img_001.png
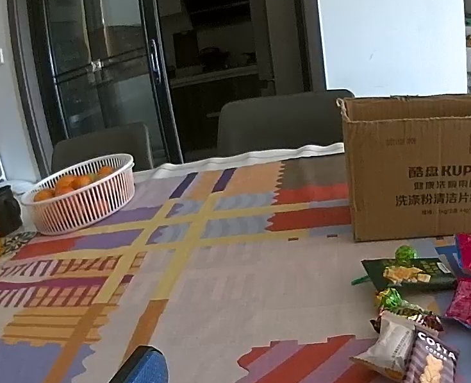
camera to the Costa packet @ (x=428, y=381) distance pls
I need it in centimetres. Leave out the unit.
22.1

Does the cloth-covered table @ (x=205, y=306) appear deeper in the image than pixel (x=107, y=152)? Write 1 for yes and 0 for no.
0

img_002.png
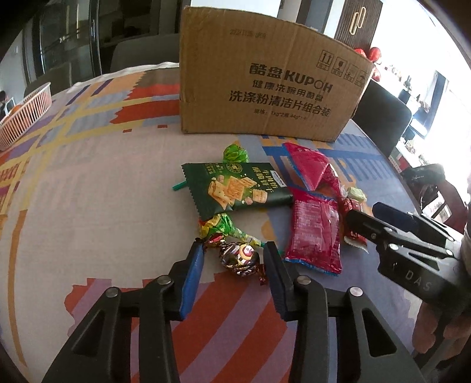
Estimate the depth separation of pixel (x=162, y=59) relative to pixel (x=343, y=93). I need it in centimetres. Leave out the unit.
31.7

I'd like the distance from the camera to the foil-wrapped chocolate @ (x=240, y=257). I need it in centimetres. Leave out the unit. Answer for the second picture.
11.3

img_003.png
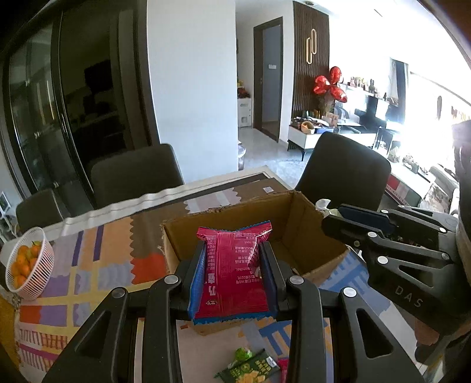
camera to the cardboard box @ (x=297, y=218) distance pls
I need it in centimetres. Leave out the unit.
31.7

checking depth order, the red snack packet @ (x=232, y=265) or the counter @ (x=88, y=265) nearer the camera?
red snack packet

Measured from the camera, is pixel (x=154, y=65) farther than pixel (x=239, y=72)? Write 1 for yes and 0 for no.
0

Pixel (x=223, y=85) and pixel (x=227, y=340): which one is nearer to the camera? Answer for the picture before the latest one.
pixel (x=227, y=340)

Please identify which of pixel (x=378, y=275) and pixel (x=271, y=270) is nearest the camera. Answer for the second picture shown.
pixel (x=271, y=270)

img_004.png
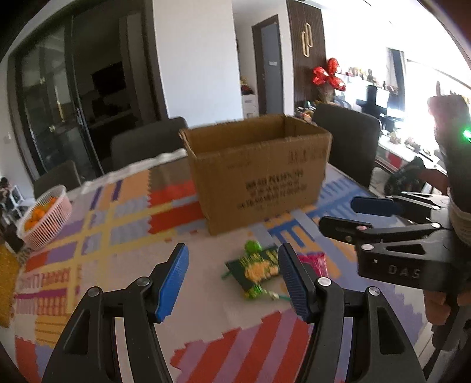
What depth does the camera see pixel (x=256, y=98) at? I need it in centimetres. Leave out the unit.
318.4

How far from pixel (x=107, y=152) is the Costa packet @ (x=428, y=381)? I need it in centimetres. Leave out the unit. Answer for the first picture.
100.2

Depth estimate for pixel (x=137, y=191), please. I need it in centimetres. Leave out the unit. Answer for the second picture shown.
14.9

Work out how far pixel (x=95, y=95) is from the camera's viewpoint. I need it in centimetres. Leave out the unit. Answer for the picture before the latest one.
112.4

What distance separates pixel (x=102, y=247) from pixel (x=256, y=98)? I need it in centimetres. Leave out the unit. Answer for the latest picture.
366.9

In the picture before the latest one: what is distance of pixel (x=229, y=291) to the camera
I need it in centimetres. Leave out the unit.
9.2

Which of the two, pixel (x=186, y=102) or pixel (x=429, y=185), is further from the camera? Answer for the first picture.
pixel (x=186, y=102)

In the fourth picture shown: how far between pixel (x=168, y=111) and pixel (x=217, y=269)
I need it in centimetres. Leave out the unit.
127.3

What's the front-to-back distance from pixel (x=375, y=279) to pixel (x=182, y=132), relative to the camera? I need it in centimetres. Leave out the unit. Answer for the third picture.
111.4

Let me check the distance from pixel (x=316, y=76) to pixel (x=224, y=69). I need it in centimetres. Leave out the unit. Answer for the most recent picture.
166.3

